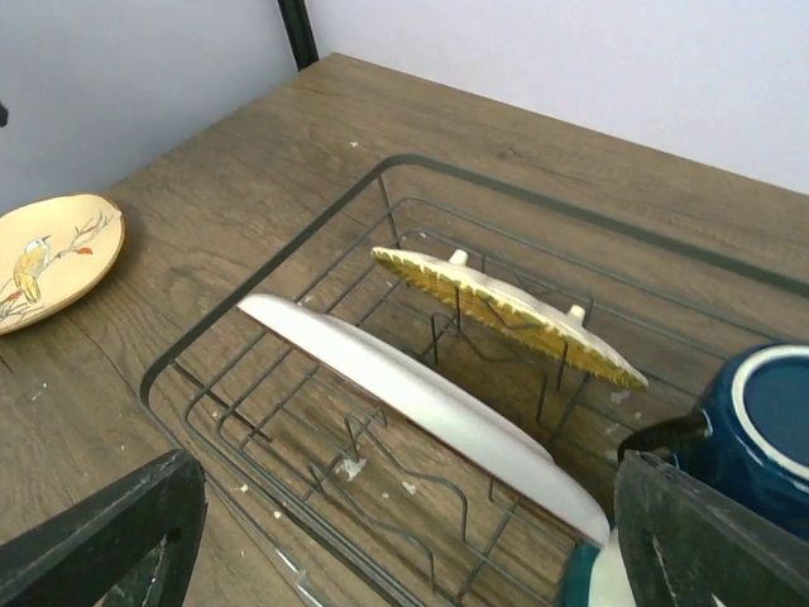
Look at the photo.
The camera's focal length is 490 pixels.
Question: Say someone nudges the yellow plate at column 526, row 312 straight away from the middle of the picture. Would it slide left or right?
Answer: right

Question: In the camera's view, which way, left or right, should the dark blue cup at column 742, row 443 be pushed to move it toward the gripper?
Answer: left

